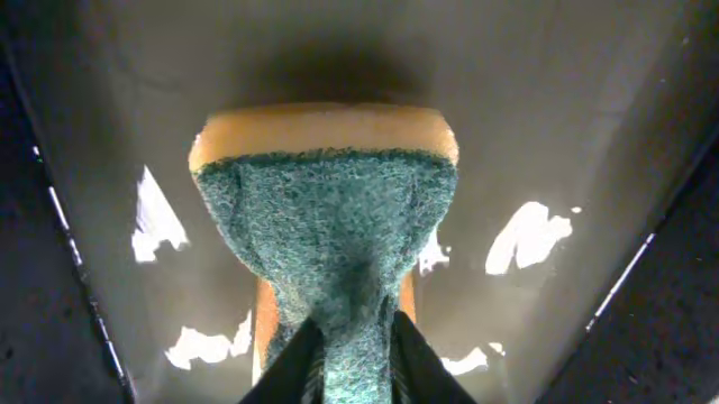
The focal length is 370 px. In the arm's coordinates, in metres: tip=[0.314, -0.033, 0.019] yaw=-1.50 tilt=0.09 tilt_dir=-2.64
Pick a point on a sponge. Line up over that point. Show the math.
Sponge: pixel (327, 213)
Going straight down, the gripper lands at: (357, 331)
Error right in the image ≈ -0.006 m
Error up in the image ≈ 0.038 m
Image right, in the arm's axes = (cos(yaw), sin(yaw)) = (cos(-1.50), sin(-1.50)) = (0.071, -0.997)
Image up, in the arm's axes = (-sin(yaw), cos(yaw)) = (0.997, 0.071)
Move = error right · image right + error up · image up = -0.006 · (0.071, -0.997) + 0.038 · (0.997, 0.071) = (0.037, 0.009) m
New position = tip + move = (0.314, -0.033) + (0.037, 0.009) = (0.351, -0.024) m
Length of the move = √(0.037² + 0.009²) = 0.038 m
Lined up to begin with (within 0.02 m)? 0.038 ≥ 0.02, so no
